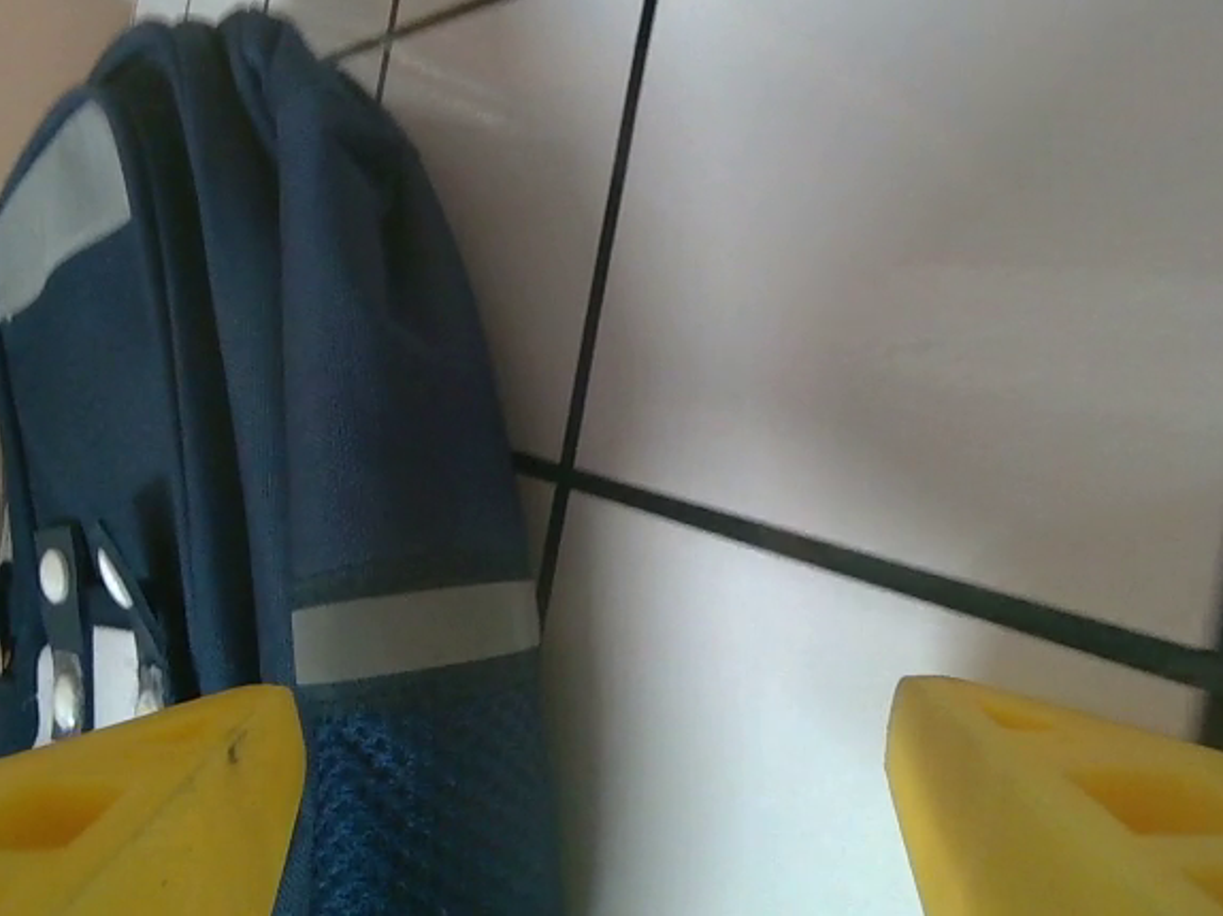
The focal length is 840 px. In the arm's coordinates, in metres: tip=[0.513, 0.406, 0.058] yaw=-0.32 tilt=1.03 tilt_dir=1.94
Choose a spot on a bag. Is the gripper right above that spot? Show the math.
Bag: at (231, 452)
Going straight down, the gripper lands at: (781, 704)
Gap right in the picture ~ -0.088 m
Gap up in the picture ~ 0.044 m
Picture right, in the arm's axes = (cos(yaw), sin(yaw)) = (cos(-0.32), sin(-0.32)) = (0.949, -0.315)
Picture up, in the arm's axes = (-sin(yaw), cos(yaw)) = (0.315, 0.949)
Move = gap right * picture right + gap up * picture up = -0.088 * (0.949, -0.315) + 0.044 * (0.315, 0.949) = (-0.070, 0.069) m
Target = tip + move = (0.513, 0.406) + (-0.070, 0.069) = (0.443, 0.475) m
Distance to move = sqrt((-0.070)**2 + 0.069**2) = 0.098 m
Lined up (within 0.02 m)? 0.098 >= 0.02, so no
